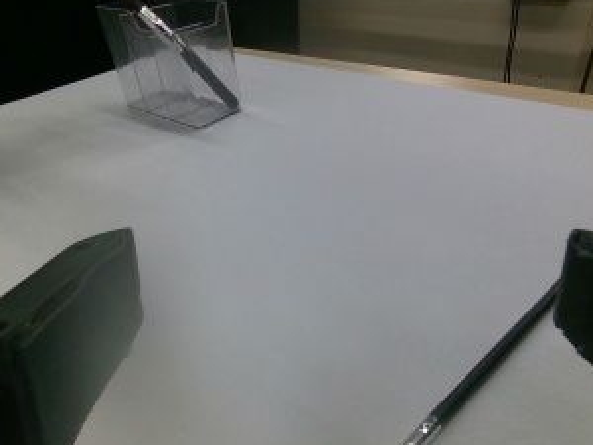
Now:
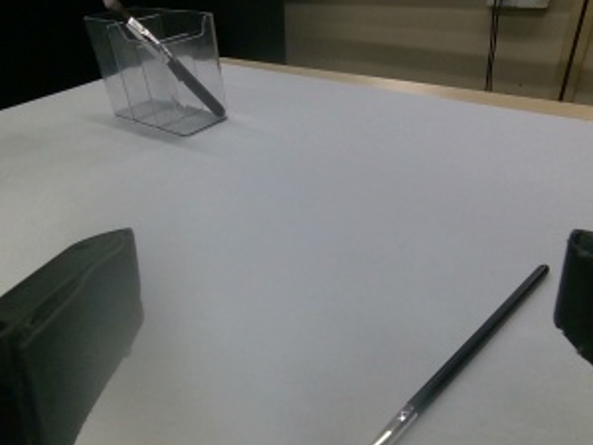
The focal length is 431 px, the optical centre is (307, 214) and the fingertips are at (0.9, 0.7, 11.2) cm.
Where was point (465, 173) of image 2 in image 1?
[485, 168]
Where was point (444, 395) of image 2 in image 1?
[469, 406]
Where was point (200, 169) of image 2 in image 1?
[213, 162]
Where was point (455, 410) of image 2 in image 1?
[481, 422]
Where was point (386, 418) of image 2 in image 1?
[407, 429]
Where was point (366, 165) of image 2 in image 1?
[383, 159]
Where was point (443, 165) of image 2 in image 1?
[463, 160]
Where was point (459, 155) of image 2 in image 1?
[480, 149]
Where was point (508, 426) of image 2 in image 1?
[538, 441]
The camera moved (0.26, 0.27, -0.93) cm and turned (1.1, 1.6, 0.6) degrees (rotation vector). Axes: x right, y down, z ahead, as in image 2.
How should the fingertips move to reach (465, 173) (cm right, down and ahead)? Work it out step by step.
In image 1: (485, 168)
Lens distortion: small
Corrected for the turn = (485, 168) rotated by (-1.1, -1.6, -0.6) degrees = (470, 175)
Parallax in x = 470 - 465 = 5 px, too small to triangulate
Depth by eye ≈ 31.5 cm
Right of the camera = (x - centre x) × depth / focal length = (465 - 307) × 31.5 / 431 = 11.5 cm
Down from the camera = (y - centre y) × depth / focal length = (173 - 214) × 31.5 / 431 = -3.0 cm
Offset = (right, down, depth) - fingertips = (11.5, -3.0, 31.5) - (0.9, 0.7, 11.2) = (10.6, -3.7, 20.3) cm
If I closed now, would that point be between the fingertips? no
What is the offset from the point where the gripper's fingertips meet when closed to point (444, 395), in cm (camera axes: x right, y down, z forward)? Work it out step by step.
In image 1: (469, 406)
Lens distortion: small
Corrected for the turn = (469, 406) rotated by (-1.1, -1.6, -0.6) degrees = (459, 412)
Parallax in y = 412 - 395 = 17 px
Pixels from centre = 412 - 214 = 198 px
Depth = (focal length × move down - pixels from centre × move ahead) / parallax = (431 × 0.27 - 198 × (-0.93)) / 17 = (116.37 - (-184.14)) / 17 = 300.51 / 17 = 17.7 cm
Right of the camera = (x - centre x) × depth / focal length = (444 - 307) × 17.7 / 431 = 5.6 cm
Down from the camera = (y - centre y) × depth / focal length = (395 - 214) × 17.7 / 431 = 7.4 cm
Offset = (right, down, depth) - fingertips = (5.6, 7.4, 17.7) - (0.9, 0.7, 11.2) = (4.7, 6.7, 6.5) cm
If I closed now, would that point be between the fingertips? no
